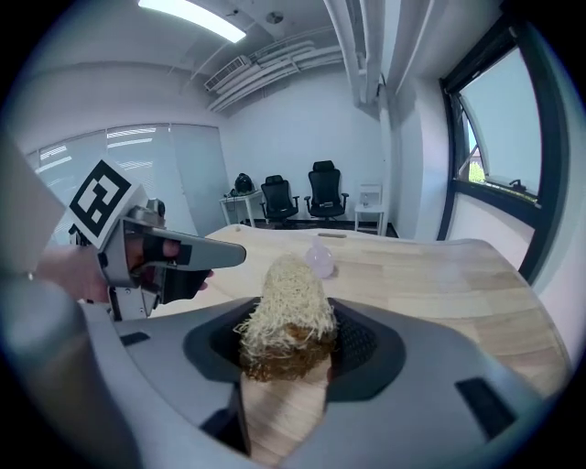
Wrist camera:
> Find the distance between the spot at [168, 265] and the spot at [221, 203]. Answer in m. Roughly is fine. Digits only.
3.2
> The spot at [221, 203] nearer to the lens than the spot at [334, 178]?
No
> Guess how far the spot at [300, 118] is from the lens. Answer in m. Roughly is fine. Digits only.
2.0
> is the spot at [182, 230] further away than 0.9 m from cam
Yes
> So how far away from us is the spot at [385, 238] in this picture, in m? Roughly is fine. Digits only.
0.5
